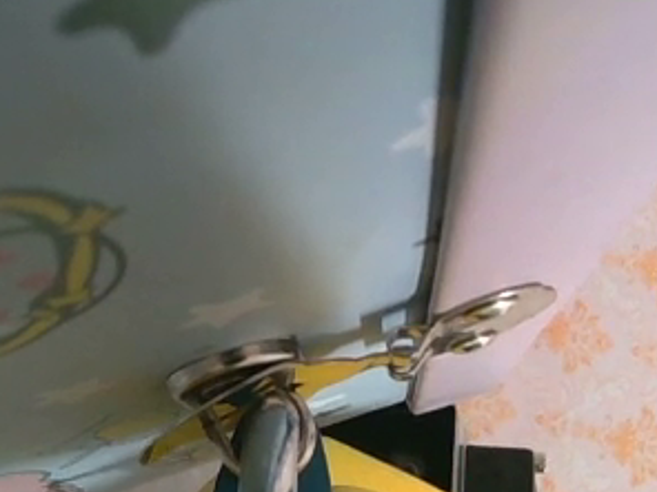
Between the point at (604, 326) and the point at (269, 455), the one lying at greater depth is the point at (604, 326).
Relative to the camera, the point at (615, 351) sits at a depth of 70.7 centimetres.
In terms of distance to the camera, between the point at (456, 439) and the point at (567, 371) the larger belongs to the point at (567, 371).
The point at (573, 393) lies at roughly 70.0 centimetres from the camera.
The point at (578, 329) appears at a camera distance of 71.5 centimetres.
